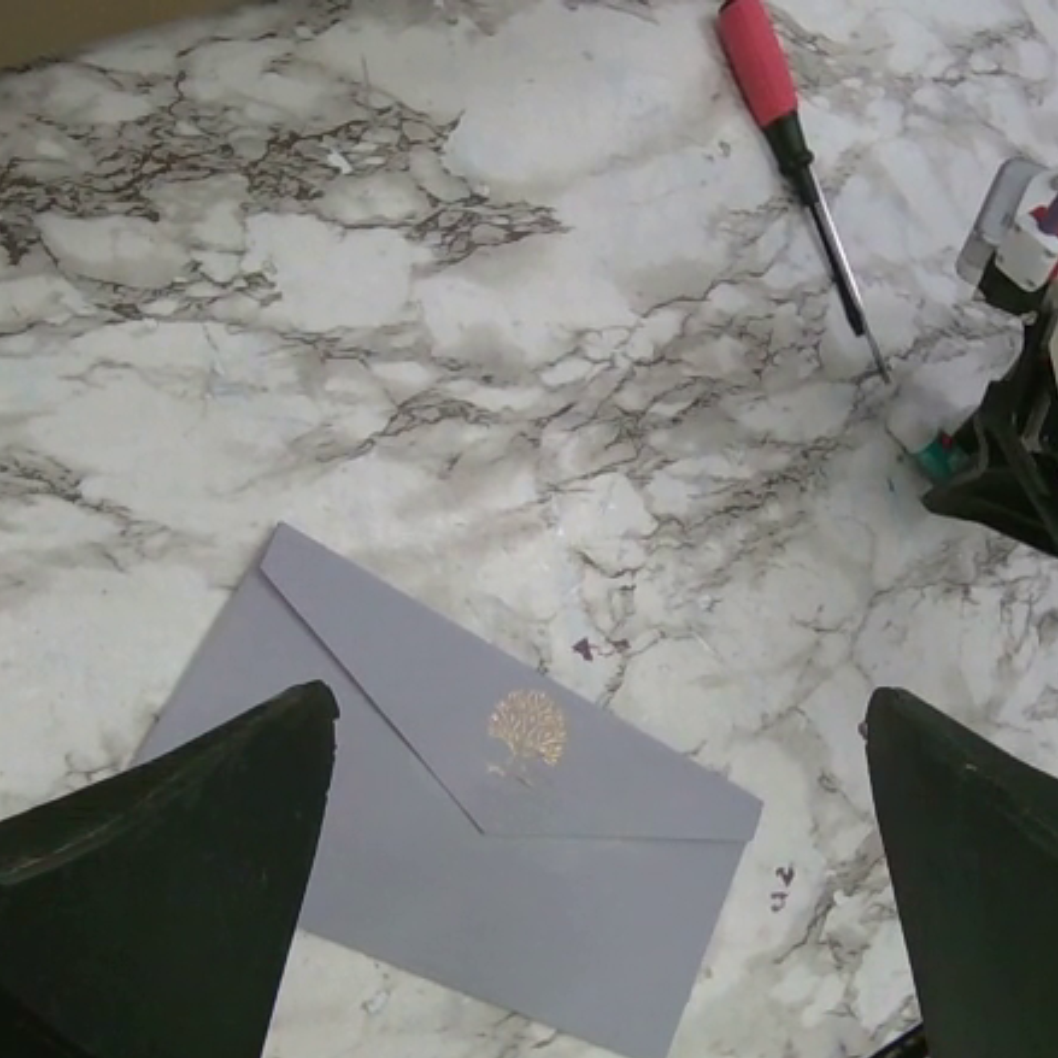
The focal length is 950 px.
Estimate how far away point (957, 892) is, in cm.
10.7
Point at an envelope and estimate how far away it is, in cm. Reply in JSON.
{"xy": [524, 854], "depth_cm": 34.0}
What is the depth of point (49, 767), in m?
0.266
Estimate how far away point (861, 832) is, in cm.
43.3
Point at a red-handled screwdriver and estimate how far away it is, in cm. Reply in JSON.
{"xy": [748, 37], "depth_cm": 42.8}
